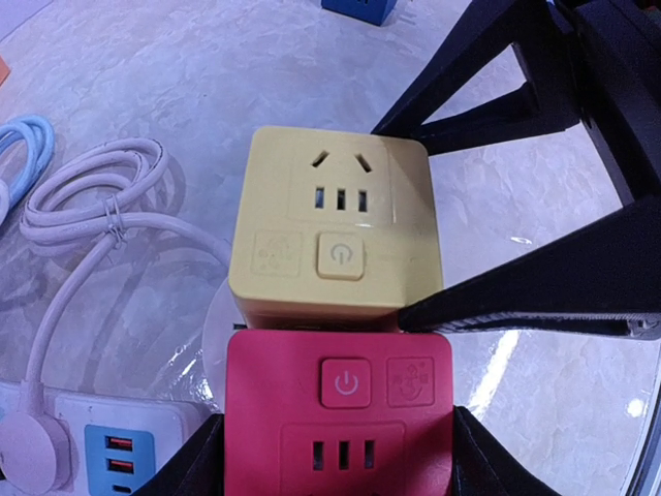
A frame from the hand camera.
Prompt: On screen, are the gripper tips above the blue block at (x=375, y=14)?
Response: no

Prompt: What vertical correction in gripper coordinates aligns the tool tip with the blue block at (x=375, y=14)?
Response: up 150 millimeters

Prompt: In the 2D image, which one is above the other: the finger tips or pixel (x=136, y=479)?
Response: the finger tips

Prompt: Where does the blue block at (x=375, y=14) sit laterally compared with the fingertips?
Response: right 39 millimeters

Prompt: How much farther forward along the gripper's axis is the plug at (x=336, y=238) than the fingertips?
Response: about 28 millimeters

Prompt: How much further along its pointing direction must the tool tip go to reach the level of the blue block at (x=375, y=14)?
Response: about 271 millimeters

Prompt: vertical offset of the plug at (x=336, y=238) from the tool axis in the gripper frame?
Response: up 46 millimeters

